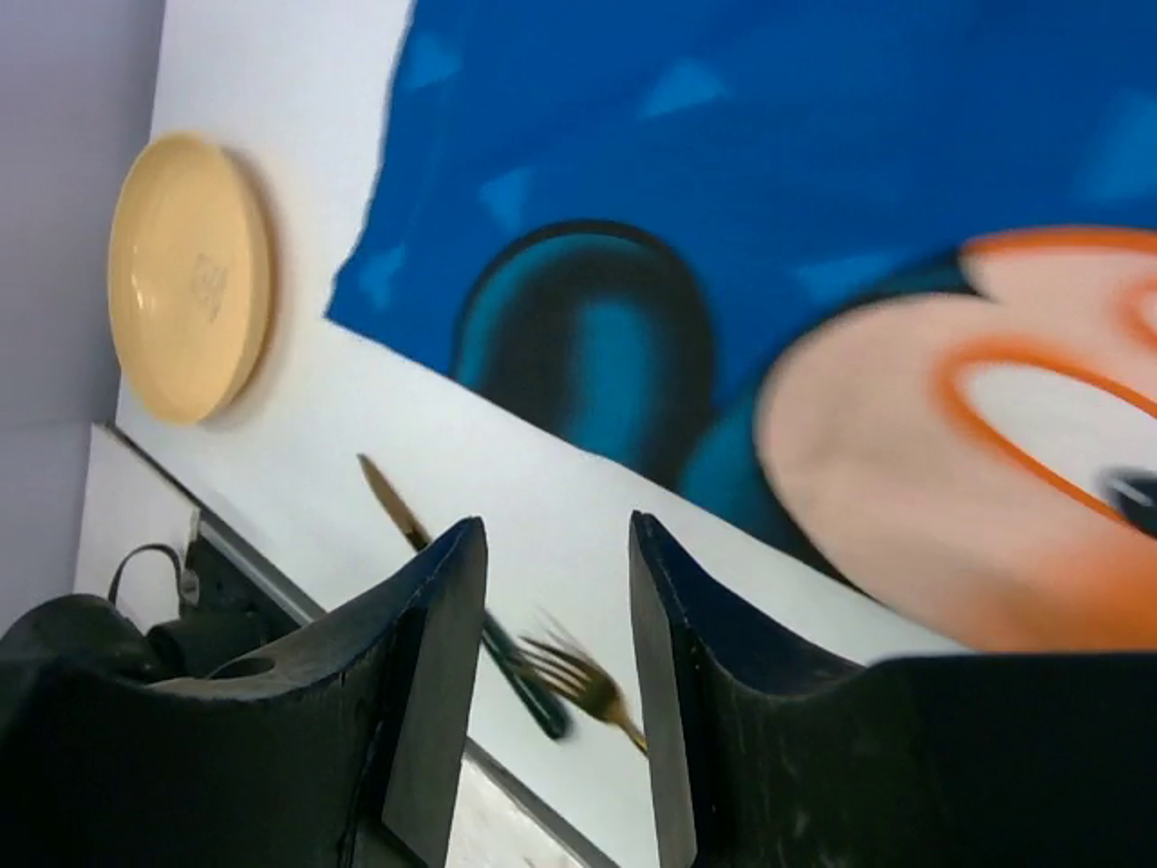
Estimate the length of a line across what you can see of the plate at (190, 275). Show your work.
Actual span ≈ 19.2 cm
Opposite edges: (191, 132), (191, 424)
Span in the image = 424 - 132 = 292 px
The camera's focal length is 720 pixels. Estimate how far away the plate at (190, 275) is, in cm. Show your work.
Distance from the camera = focal length * actual span / span in the image = 720 * 19.2 / 292 = 47.3 cm
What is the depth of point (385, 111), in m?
0.394
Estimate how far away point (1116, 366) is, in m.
0.209
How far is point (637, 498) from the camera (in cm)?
31.1
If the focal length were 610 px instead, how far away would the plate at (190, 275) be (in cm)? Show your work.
Distance from the camera = focal length * actual span / span in the image = 610 * 19.2 / 292 = 40.1 cm
